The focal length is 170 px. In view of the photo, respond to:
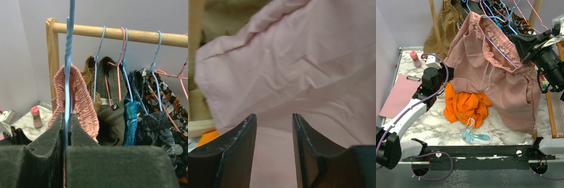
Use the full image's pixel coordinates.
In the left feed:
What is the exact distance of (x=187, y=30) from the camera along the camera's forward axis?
1.772ft

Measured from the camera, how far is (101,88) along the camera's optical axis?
24.17 inches

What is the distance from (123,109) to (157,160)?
15.94 inches

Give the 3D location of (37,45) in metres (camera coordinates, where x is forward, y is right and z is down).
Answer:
(0.890, -0.304, -0.262)

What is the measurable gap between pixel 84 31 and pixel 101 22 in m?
0.202

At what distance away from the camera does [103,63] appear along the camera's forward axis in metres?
0.635

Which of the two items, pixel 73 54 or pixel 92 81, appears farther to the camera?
pixel 73 54

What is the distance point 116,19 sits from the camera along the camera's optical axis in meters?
0.624

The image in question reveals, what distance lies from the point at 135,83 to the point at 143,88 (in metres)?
0.037

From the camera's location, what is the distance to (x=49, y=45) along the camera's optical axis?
53.0 cm

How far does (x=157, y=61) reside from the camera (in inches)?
24.11

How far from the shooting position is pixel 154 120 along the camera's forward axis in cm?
40.5

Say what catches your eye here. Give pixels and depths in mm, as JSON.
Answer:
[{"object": "round wooden rail", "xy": [151, 37], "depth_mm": 435}]

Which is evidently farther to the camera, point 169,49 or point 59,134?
point 169,49

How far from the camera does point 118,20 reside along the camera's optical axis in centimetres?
62.0

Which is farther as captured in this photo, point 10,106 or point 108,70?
point 10,106

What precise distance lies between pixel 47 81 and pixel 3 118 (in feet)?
1.924

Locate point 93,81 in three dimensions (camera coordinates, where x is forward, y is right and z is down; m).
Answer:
(0.627, -0.004, -0.046)
